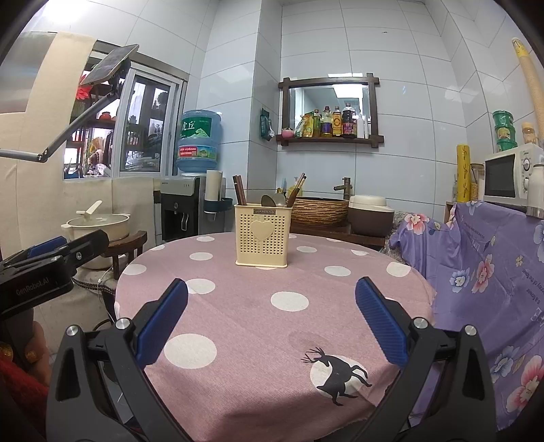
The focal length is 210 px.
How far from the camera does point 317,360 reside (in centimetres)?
21.0

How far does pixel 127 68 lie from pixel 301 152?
4.496 ft

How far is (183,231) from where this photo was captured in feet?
3.764

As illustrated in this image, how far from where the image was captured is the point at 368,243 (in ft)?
2.953

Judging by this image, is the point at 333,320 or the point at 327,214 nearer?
the point at 333,320

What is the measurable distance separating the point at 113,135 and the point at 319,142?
1.391 m

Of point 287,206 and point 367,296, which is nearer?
point 367,296

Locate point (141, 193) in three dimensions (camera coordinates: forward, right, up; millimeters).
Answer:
(1074, -774, 156)

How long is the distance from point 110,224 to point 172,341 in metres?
0.575

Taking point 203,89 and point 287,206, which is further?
point 203,89

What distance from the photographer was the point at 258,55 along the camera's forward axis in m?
1.118

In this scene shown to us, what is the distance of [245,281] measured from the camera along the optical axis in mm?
437

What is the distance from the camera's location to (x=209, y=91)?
1.277 metres

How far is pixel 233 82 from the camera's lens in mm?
1184

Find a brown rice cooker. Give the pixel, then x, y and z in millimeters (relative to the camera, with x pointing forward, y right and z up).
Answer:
[370, 214], at (861, 444, 27)

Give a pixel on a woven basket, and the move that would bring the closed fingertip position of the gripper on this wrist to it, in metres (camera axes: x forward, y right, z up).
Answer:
(319, 211), offset (0.910, 0.245, 0.080)

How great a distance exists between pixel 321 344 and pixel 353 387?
0.083 m

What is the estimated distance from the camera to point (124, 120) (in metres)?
0.884

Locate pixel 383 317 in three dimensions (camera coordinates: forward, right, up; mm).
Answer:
(78, 51, -45)
